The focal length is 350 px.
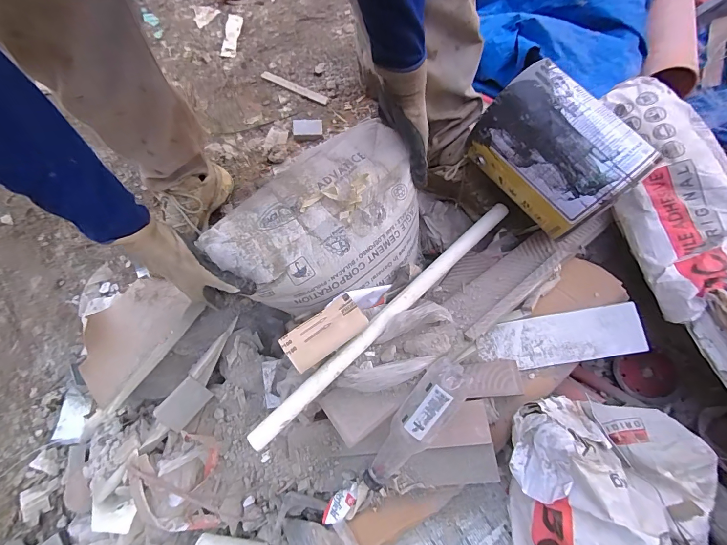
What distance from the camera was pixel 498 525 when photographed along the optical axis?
46.7 centimetres

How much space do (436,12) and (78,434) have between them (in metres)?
0.891

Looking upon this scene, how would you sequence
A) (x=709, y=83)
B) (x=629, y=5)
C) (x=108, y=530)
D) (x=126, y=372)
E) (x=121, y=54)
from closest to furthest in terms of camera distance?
(x=121, y=54) < (x=108, y=530) < (x=126, y=372) < (x=629, y=5) < (x=709, y=83)

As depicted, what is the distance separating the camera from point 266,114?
958 mm

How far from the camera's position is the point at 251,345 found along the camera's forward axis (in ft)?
2.040

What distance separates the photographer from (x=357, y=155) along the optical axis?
0.552 meters

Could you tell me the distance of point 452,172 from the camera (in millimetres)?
605

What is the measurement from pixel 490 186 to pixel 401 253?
0.668ft

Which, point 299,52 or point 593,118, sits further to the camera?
point 299,52

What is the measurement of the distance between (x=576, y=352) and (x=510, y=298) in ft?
0.404

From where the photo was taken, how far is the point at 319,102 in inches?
38.51

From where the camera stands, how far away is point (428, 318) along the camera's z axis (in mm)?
498

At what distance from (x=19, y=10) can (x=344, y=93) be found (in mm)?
738

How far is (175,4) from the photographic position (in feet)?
3.636

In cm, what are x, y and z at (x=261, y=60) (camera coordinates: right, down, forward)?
(-30.1, -62.7, 103.7)

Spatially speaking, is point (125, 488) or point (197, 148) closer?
point (125, 488)

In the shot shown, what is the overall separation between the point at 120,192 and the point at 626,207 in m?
0.682

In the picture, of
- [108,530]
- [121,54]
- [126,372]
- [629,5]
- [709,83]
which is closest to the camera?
[121,54]

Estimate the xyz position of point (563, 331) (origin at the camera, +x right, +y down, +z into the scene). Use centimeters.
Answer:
(29.7, 8.8, 52.3)

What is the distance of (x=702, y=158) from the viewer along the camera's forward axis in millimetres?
504

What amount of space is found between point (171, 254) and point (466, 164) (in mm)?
477

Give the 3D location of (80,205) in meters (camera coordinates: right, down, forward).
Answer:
(-0.274, -0.065, 0.341)

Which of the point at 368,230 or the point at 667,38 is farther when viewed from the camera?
the point at 667,38
